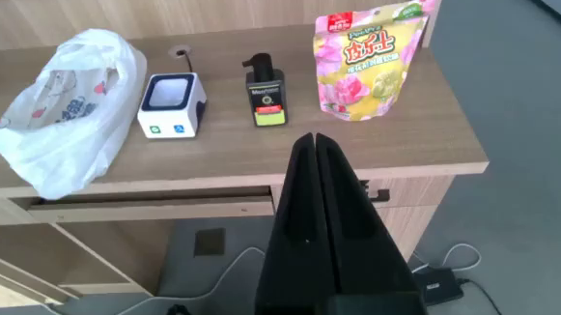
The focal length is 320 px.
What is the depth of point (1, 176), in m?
0.575
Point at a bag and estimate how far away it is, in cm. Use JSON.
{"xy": [57, 136], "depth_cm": 49.3}
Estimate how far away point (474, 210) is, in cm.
126.6
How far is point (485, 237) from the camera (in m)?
1.199
